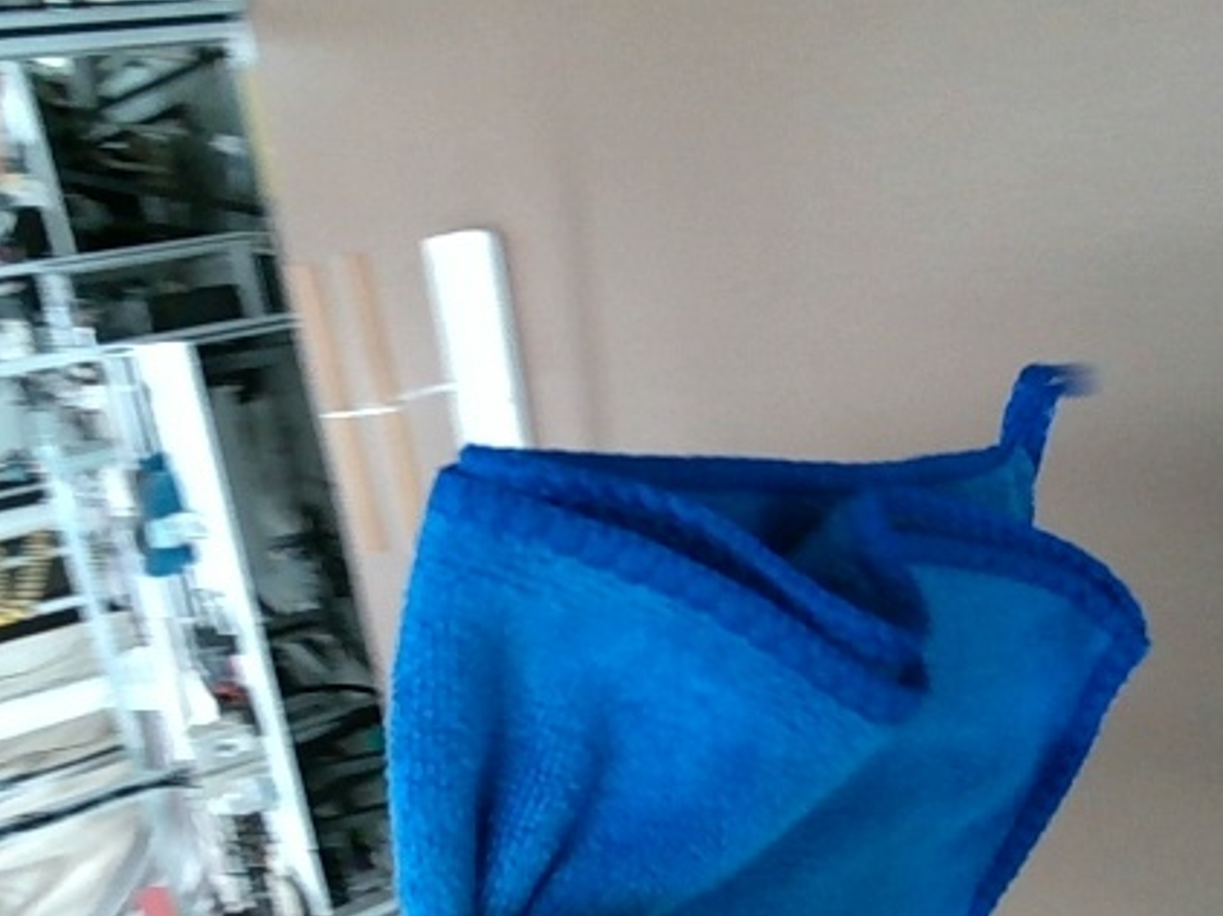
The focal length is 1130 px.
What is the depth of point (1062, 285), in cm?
42.8
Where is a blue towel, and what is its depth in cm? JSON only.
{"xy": [746, 723], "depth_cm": 13.6}
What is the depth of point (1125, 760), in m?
0.46
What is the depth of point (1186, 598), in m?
0.42
